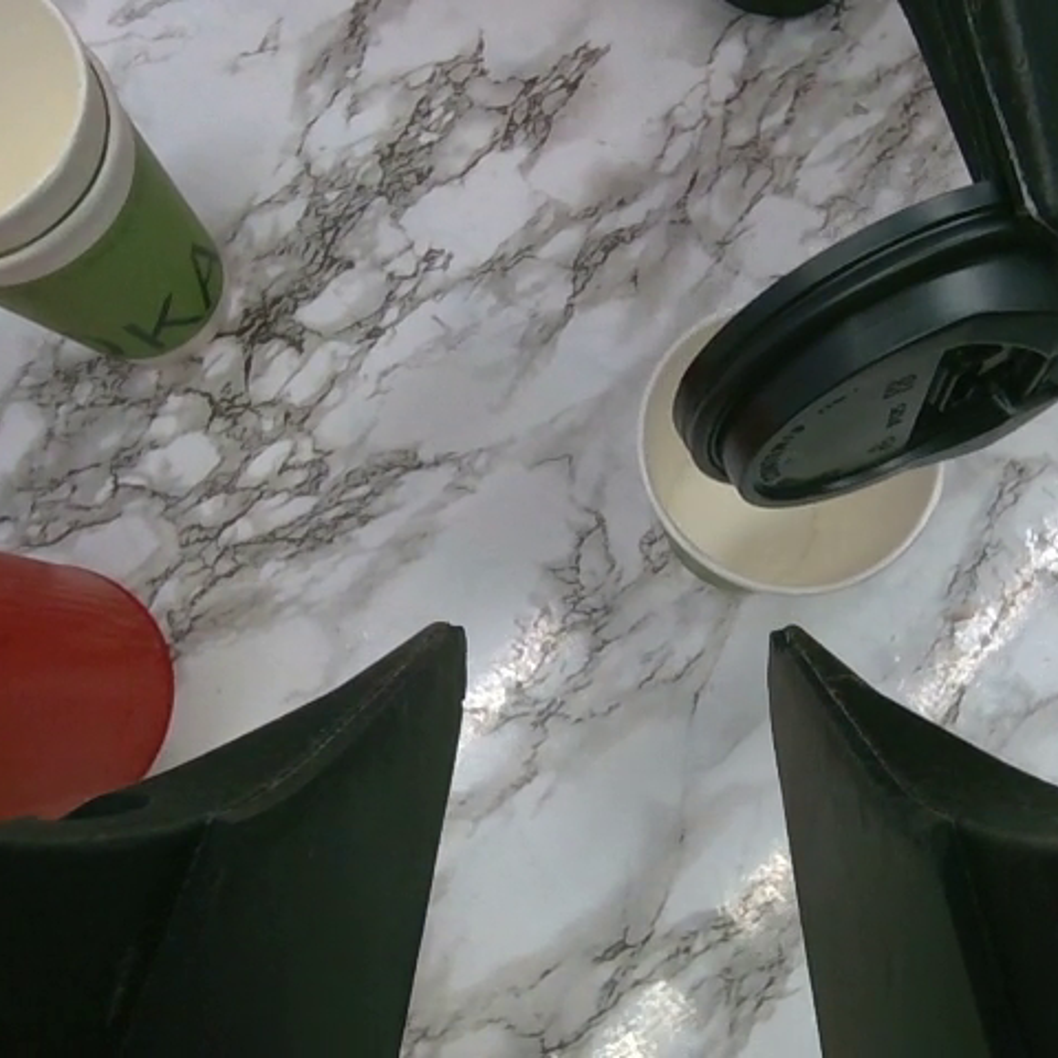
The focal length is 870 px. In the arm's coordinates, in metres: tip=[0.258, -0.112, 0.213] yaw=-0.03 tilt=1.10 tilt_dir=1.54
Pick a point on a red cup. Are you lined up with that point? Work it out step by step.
Red cup: at (42, 695)
Spot straight below the gripper: (630, 698)
Offset right in the picture ~ -0.173 m
Offset up in the picture ~ -0.003 m
Picture right, in the arm's axes = (cos(yaw), sin(yaw)) = (cos(-0.03), sin(-0.03)) = (1.000, -0.030)
Picture up, in the arm's axes = (-sin(yaw), cos(yaw)) = (0.030, 1.000)
Move = offset right * picture right + offset up * picture up = -0.173 * (1.000, -0.030) + (-0.003) * (0.030, 1.000) = (-0.173, 0.002) m
Target = tip + move = (0.258, -0.112) + (-0.173, 0.002) = (0.085, -0.110) m
Distance to move = sqrt((-0.173)**2 + 0.002**2) = 0.173 m
Lined up (within 0.02 m)? 0.173 >= 0.02, so no
